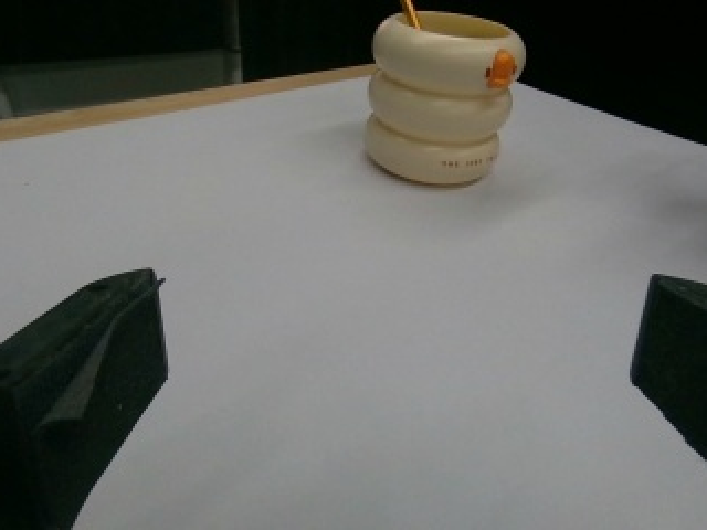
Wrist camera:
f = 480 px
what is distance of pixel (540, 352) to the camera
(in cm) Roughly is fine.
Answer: Estimated at 23cm.
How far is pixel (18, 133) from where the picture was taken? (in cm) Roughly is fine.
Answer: Approximately 40cm.
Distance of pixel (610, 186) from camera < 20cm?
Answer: no
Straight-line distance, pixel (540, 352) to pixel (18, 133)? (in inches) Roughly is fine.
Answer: It's about 17in.
